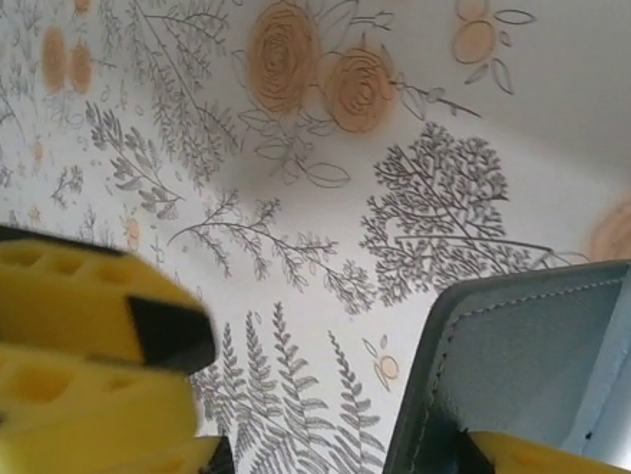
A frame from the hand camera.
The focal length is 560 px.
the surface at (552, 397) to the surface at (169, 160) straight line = 21.0 centimeters
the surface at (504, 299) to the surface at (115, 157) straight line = 26.8 centimeters
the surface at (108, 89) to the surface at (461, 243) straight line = 22.9 centimeters
